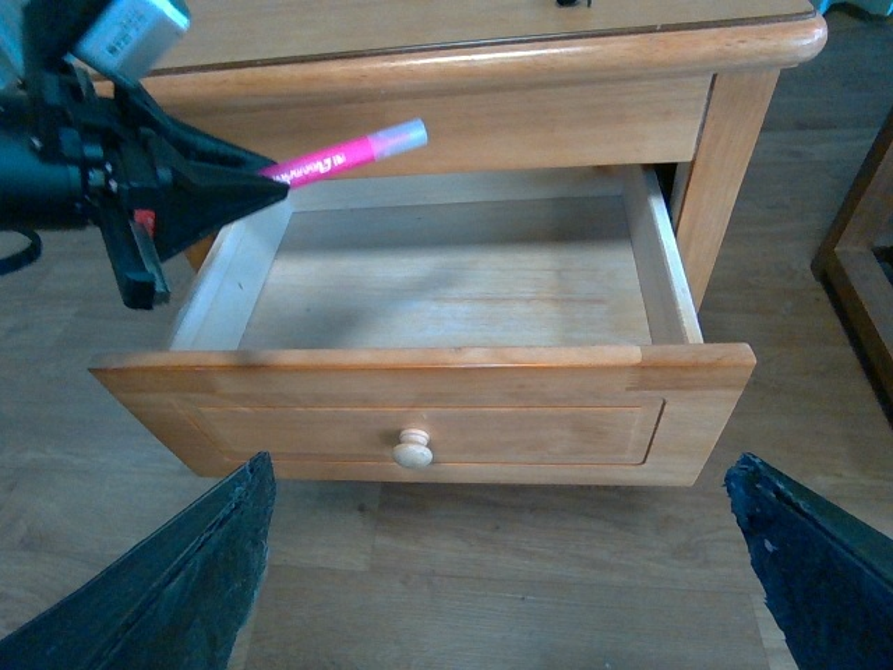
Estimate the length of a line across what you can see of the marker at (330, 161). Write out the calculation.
Real size ≈ 8.3 cm
Edges: (278, 179), (425, 130)
Size in pixels = √((425 - 278)² + (179 - 130)²) = 155 px
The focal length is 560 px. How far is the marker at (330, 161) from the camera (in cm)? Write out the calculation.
Depth = focal length × real size / size in pixels = 560 × 8.3 / 155 = 30.0 cm
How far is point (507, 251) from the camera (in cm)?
50.3
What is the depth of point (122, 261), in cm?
22.1
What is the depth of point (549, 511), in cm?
64.7
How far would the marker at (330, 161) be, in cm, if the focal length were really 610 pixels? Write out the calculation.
Depth = focal length × real size / size in pixels = 610 × 8.3 / 155 = 32.7 cm
